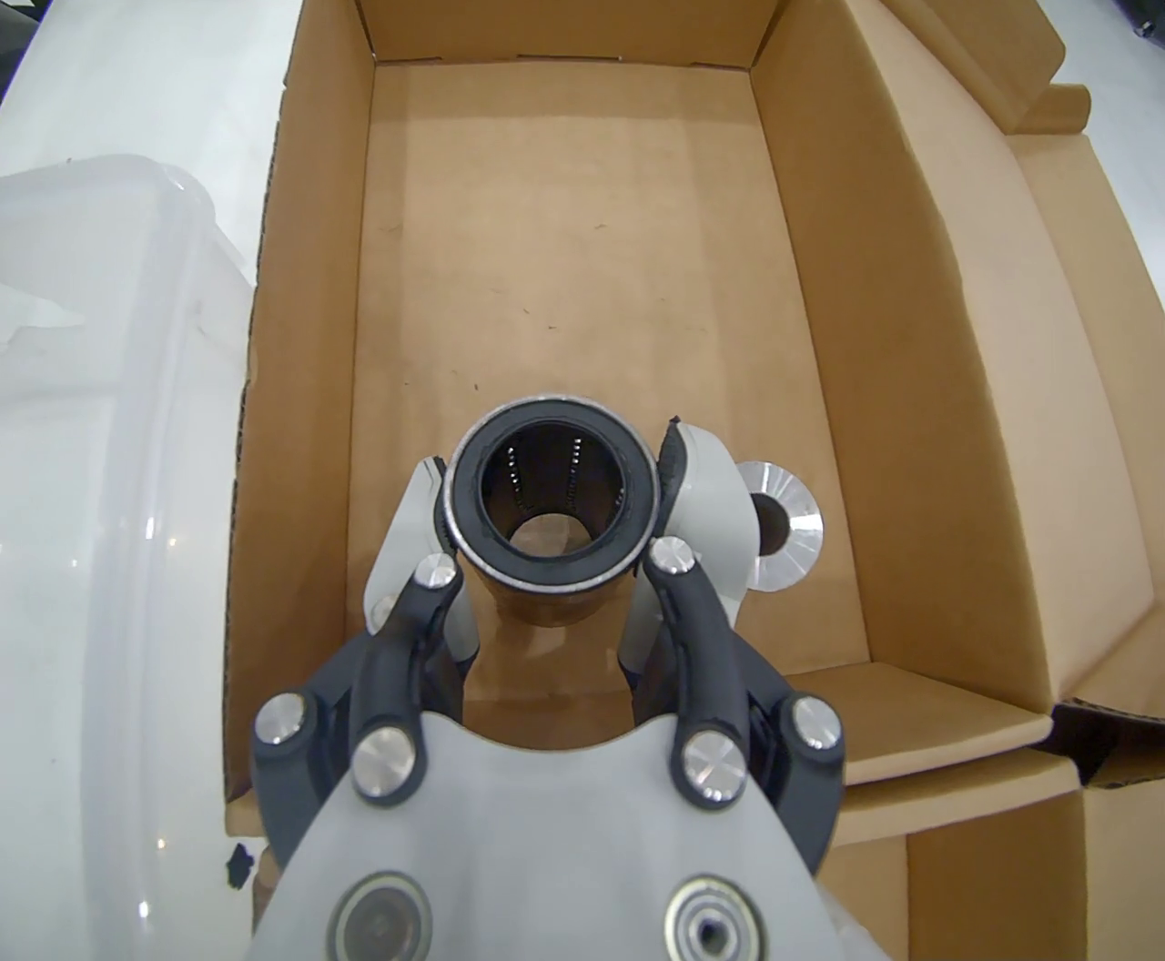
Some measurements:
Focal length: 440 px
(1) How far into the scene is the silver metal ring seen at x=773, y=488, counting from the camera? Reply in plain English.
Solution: It's about 130 millimeters away.
